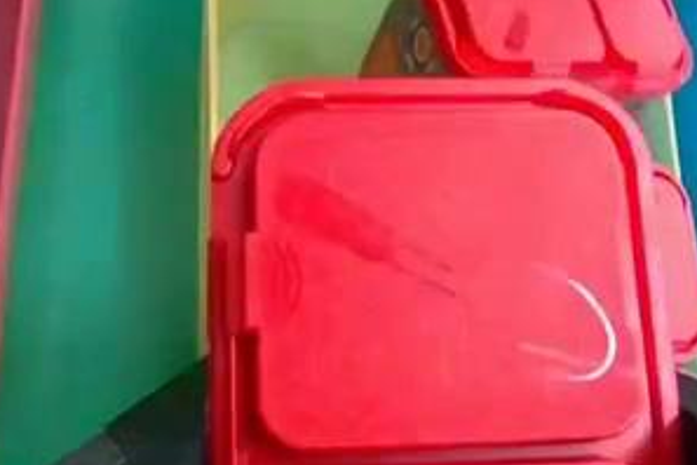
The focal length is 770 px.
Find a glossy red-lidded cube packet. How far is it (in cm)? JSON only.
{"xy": [442, 351], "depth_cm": 7.5}
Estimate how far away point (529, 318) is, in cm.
7.6
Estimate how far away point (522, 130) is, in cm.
8.1
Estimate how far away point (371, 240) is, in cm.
7.7
